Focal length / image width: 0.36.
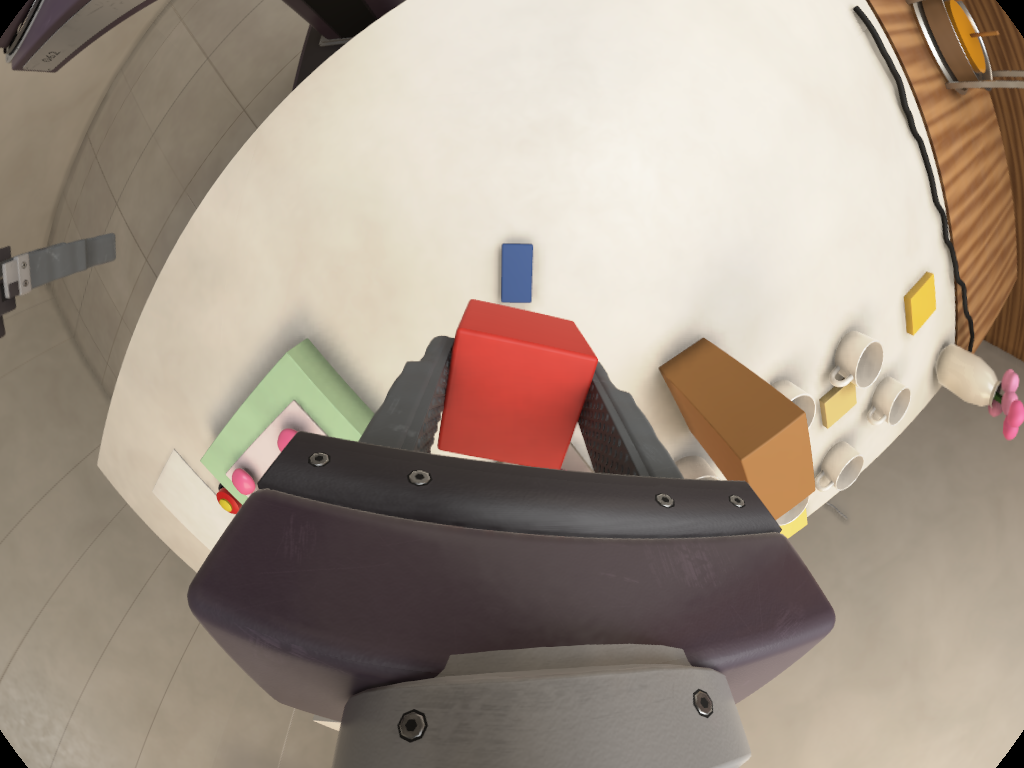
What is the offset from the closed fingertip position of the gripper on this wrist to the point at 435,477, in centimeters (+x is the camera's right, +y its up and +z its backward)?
(-1.6, -2.5, 11.7)

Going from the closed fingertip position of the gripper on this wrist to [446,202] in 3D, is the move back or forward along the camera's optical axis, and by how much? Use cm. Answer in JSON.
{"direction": "forward", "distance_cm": 20.7}

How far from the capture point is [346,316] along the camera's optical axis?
44.6cm

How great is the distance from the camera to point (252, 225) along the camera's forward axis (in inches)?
15.17

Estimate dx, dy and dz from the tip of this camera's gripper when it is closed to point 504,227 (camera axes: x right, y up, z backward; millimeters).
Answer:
(-10, 174, -222)

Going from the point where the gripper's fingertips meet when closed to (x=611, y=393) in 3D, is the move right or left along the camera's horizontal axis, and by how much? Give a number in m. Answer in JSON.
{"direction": "right", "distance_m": 0.038}

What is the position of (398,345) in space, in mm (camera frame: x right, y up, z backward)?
(-147, 50, -465)

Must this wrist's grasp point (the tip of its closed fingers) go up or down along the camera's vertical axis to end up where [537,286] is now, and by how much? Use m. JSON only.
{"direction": "up", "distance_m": 0.110}

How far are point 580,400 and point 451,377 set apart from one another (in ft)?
0.183

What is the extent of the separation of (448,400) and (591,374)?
0.062 m

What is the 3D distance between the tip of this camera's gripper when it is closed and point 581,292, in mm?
289

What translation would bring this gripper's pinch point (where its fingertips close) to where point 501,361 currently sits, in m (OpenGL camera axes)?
(-0.006, 0.002, 0.035)

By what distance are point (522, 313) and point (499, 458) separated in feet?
0.246

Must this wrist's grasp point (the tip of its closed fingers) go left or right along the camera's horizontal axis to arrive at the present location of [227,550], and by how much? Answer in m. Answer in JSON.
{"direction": "left", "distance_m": 0.044}

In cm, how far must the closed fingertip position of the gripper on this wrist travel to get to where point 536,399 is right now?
3.2

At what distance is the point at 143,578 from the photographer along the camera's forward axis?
1.016 m

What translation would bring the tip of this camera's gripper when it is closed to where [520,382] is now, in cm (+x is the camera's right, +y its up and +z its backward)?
(0.2, -0.7, 3.1)

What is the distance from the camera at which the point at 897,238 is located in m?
0.383

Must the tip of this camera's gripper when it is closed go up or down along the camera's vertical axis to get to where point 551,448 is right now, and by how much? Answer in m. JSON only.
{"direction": "down", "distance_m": 0.037}

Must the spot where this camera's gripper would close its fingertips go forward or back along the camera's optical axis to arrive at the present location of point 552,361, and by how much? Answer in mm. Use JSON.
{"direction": "back", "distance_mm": 34}
